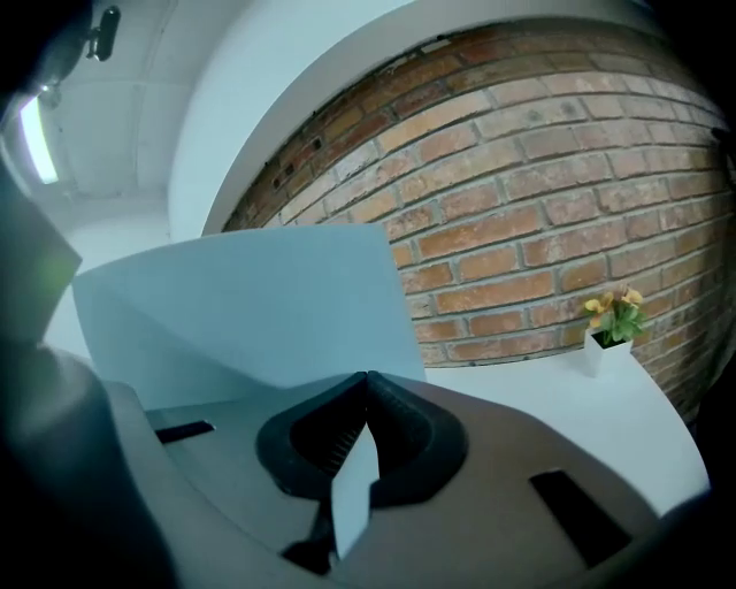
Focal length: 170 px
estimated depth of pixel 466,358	34.3cm.
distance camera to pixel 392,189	32.2cm.
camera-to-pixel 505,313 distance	28.2cm.
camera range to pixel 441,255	31.5cm.
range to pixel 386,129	28.4cm.
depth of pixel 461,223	28.1cm.
